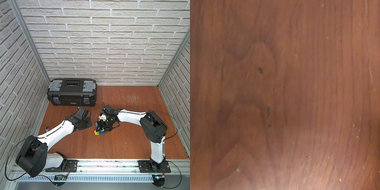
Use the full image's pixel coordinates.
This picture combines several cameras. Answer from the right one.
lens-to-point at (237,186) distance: 14.6 centimetres.
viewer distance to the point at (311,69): 14.8 centimetres.
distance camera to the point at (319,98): 15.0 centimetres.
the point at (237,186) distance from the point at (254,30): 8.3 centimetres.
